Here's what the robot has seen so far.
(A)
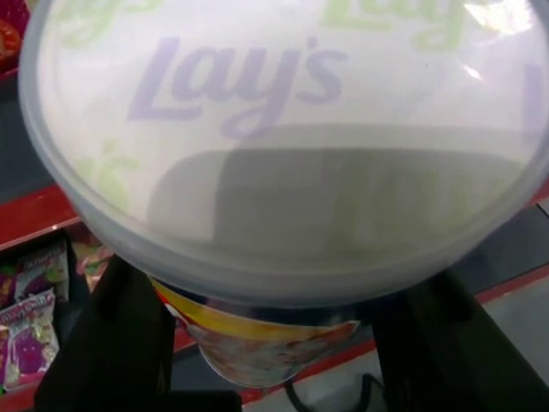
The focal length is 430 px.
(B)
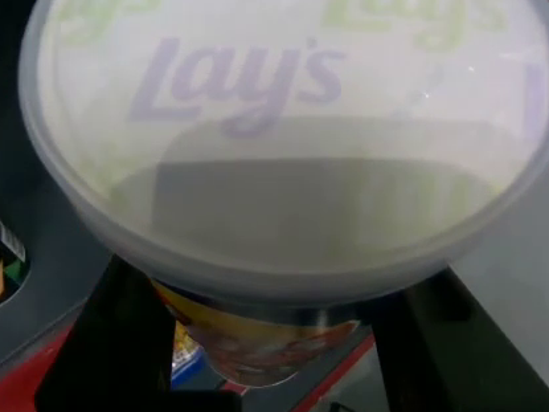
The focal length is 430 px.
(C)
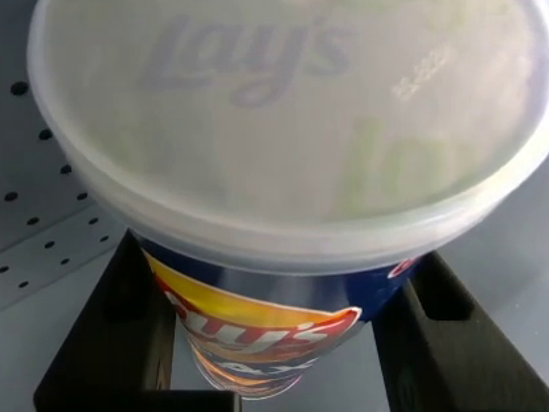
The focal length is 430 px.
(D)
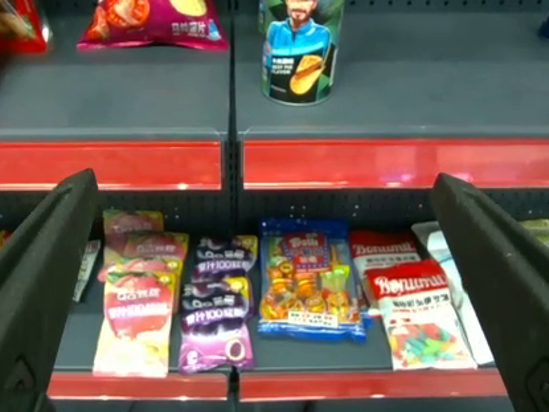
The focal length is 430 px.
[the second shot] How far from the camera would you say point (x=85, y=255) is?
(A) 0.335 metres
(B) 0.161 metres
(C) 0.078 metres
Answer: A
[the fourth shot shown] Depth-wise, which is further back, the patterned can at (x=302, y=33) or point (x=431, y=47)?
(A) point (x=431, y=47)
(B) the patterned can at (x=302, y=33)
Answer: A
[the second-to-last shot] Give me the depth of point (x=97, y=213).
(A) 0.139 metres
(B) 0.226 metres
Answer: B
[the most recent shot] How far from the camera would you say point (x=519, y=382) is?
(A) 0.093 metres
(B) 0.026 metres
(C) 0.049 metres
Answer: A
